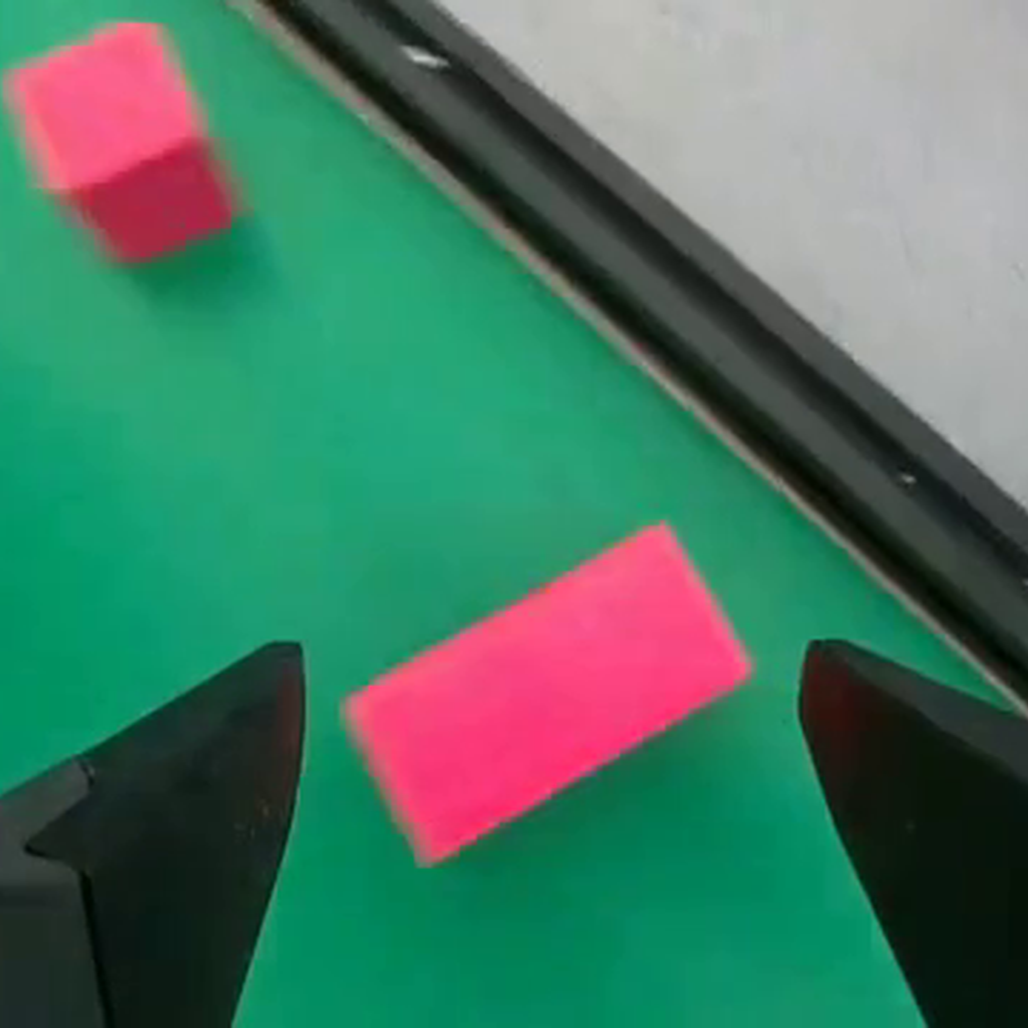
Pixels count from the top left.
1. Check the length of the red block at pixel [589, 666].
62mm.
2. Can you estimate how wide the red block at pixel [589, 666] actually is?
29mm.
